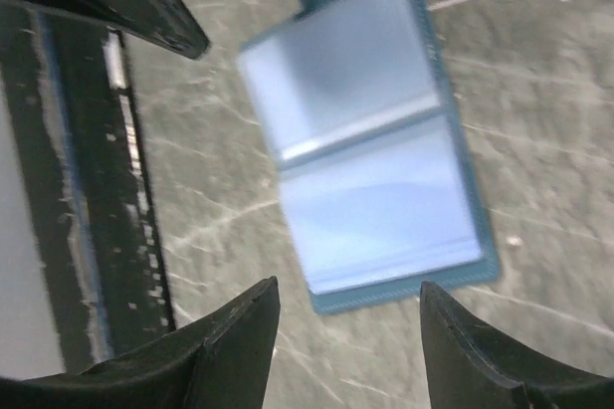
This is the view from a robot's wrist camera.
distance from camera to the card holder near (341, 70) (m)	0.209
lateral move to align with the card holder near (341, 70) (m; positive means right)	-0.005
